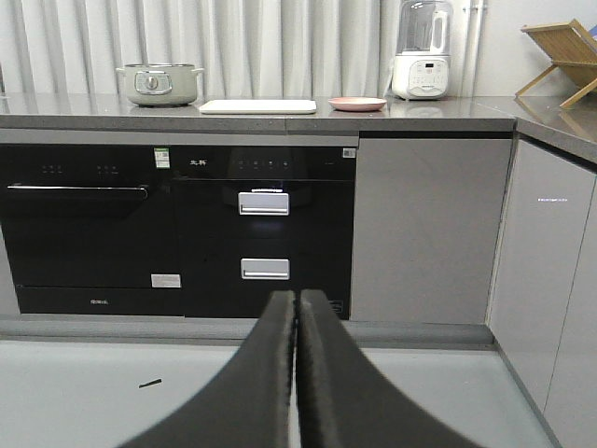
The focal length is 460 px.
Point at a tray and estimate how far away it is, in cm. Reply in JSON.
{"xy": [258, 106], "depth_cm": 155.5}
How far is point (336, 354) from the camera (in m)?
0.085
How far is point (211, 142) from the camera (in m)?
1.427
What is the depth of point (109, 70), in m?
1.998
